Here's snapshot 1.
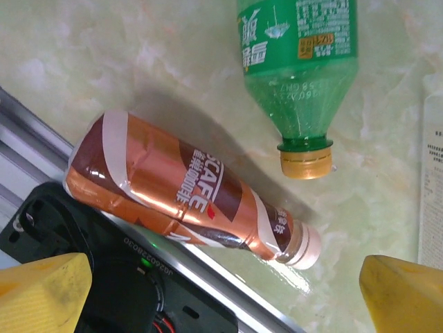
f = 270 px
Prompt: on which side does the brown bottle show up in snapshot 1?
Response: Left

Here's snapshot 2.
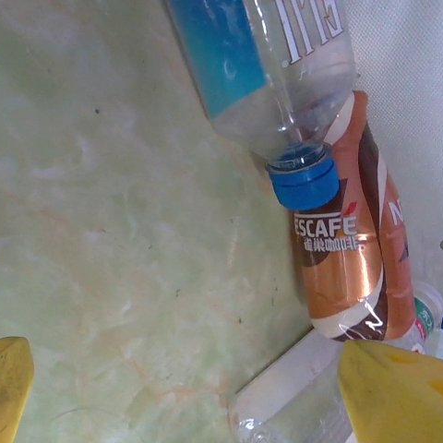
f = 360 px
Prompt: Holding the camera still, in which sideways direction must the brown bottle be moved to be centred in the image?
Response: Left

